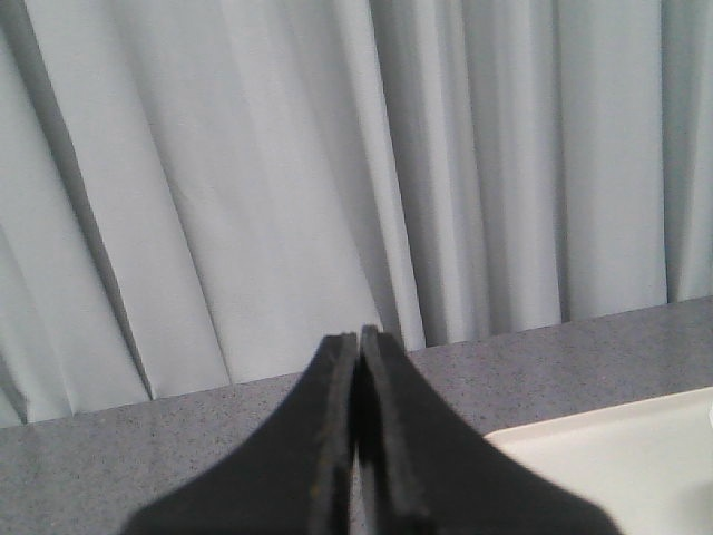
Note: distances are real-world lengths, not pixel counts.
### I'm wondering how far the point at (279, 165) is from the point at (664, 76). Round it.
Just about 46 cm.

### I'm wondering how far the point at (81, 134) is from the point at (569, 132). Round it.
Just about 54 cm.

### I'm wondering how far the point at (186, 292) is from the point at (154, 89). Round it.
Just about 21 cm.

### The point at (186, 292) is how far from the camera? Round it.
Around 59 cm.

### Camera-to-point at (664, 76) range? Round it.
Around 65 cm.

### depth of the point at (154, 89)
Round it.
57 cm, roughly.

